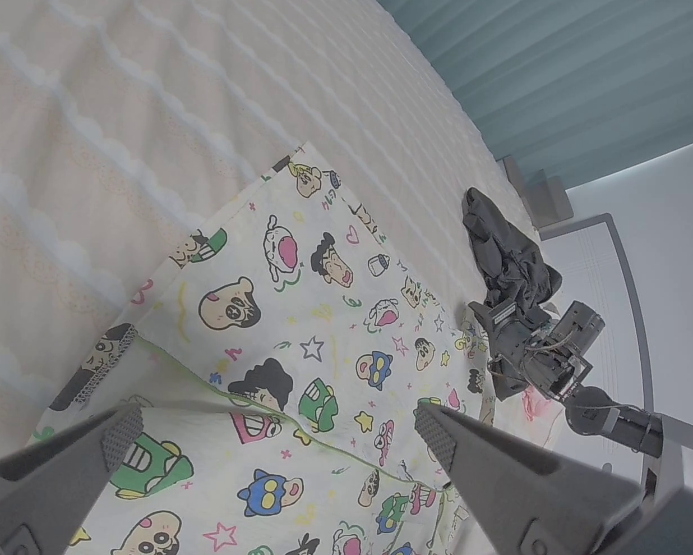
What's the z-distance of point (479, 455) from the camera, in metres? 0.068
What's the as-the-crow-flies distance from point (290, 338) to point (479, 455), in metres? 0.186
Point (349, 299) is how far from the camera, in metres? 0.299
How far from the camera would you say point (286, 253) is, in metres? 0.246
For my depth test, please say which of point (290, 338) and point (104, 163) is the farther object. point (290, 338)
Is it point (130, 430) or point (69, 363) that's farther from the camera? point (69, 363)
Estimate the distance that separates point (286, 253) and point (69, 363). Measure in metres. 0.181
